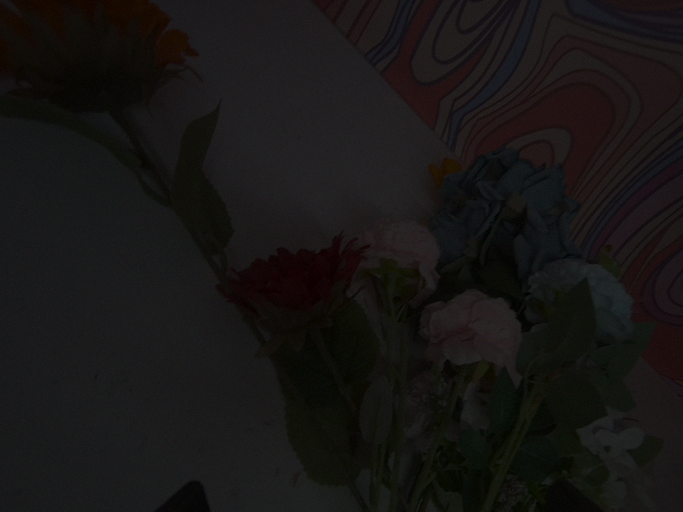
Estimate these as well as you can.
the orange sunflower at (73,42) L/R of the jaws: Left
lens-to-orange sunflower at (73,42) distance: 6.8 inches
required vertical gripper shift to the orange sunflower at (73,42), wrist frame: Up by 4.7 inches
